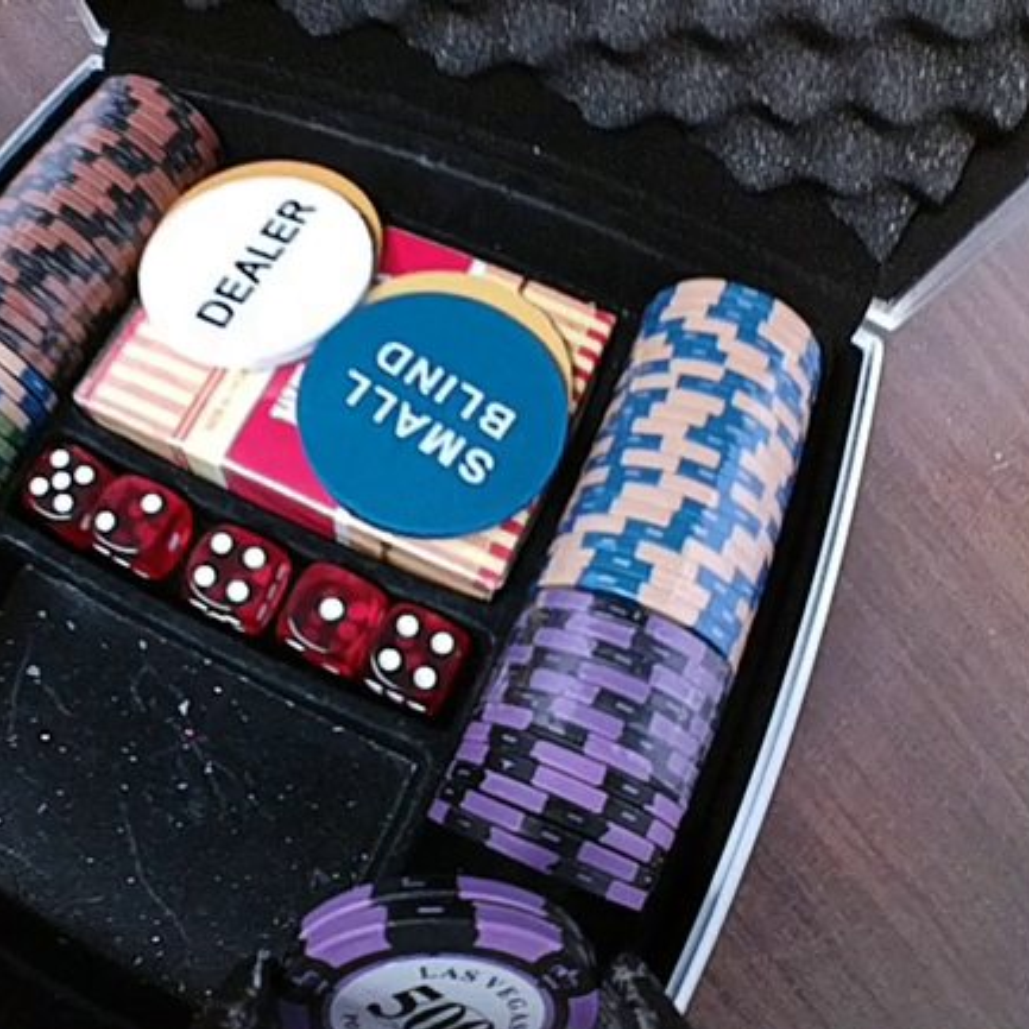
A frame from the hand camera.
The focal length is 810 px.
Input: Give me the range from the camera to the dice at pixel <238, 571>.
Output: approximately 14.4 centimetres
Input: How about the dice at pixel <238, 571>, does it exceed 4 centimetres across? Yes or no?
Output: no
